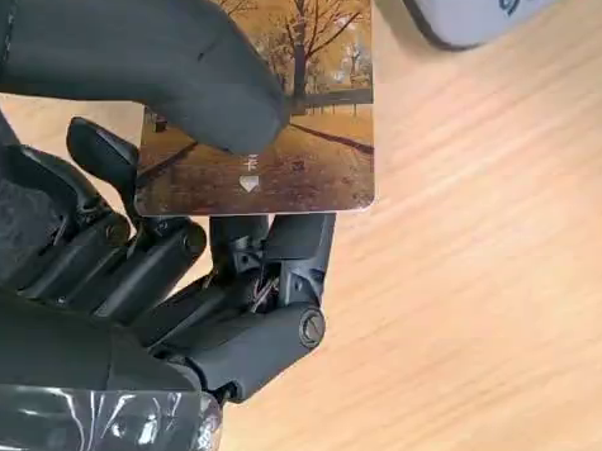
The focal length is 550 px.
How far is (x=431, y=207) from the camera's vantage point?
243 millimetres

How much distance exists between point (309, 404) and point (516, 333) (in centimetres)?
9.9

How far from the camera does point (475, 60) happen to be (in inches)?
9.19

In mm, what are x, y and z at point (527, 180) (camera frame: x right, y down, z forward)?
(100, -20, 246)

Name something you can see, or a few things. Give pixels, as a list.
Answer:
- card (288, 65)

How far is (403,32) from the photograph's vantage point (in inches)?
9.02

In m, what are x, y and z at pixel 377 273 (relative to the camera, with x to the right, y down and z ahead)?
(0.033, 0.021, 0.244)

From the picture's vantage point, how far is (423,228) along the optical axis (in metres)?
0.243

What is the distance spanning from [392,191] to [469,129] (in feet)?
0.141

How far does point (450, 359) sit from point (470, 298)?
0.029 metres

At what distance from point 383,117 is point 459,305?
0.299 feet

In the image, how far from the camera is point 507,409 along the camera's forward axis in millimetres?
258

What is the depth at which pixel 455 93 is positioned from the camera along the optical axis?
23.6 cm

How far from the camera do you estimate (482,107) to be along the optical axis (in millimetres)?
238

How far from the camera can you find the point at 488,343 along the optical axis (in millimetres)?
253
